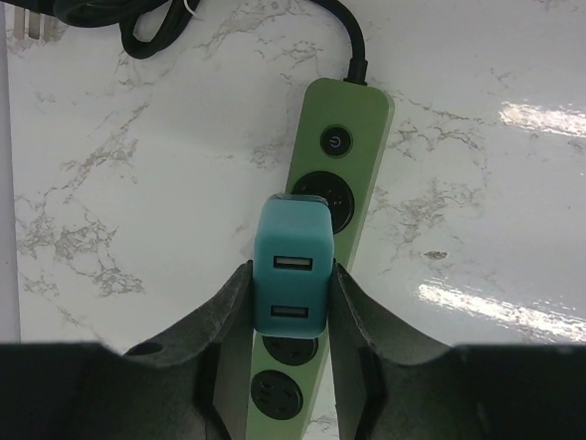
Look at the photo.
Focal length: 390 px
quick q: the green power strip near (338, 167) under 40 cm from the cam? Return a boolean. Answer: true
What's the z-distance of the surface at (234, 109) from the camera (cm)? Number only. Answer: 25.3
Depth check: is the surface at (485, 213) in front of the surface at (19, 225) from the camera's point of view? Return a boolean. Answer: true
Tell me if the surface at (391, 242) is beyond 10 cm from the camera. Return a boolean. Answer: true
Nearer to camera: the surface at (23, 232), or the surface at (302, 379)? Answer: surface at (302, 379)
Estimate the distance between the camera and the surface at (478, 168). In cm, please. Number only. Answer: 21.4
